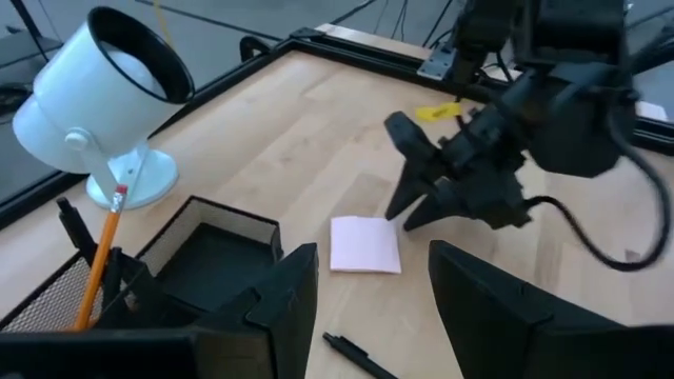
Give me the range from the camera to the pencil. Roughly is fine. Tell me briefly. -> It's 9 inches away.
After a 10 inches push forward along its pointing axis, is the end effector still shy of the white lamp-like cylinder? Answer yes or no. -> no
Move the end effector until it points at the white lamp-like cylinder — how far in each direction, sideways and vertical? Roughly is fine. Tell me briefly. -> Slide 8 inches to the left and 2 inches up.
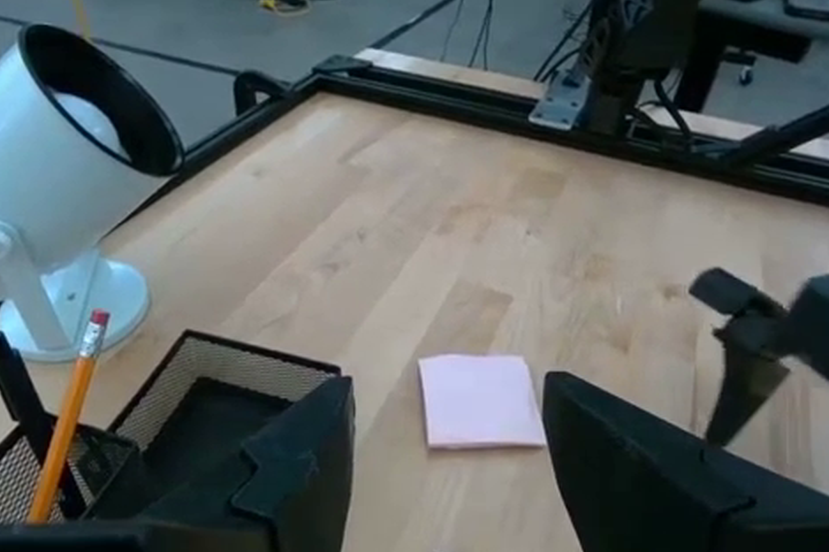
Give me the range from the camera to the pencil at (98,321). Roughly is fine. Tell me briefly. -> It's 9 inches away.
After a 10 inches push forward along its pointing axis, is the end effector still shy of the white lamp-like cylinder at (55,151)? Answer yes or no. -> no
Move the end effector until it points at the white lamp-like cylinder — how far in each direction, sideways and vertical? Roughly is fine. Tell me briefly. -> Slide 7 inches to the left and 1 inch up.
